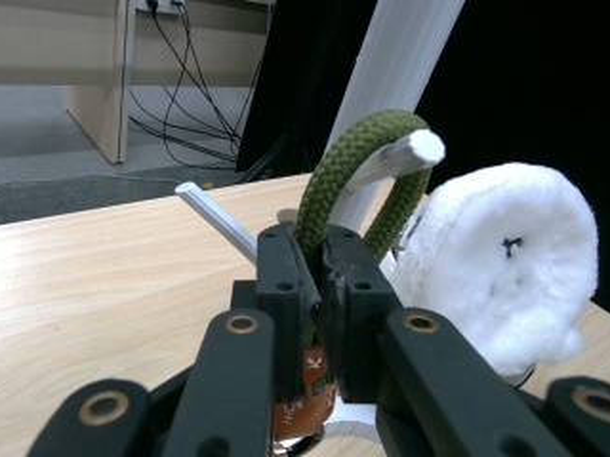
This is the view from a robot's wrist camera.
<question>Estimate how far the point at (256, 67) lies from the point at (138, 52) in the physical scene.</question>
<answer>approximately 0.51 m</answer>
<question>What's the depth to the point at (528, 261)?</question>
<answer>approximately 0.26 m</answer>
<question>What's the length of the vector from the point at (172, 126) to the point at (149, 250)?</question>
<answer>approximately 1.66 m</answer>
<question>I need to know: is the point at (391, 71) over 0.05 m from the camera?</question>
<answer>yes</answer>
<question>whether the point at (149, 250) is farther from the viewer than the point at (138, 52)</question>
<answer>no</answer>
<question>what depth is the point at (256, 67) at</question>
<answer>approximately 1.75 m</answer>
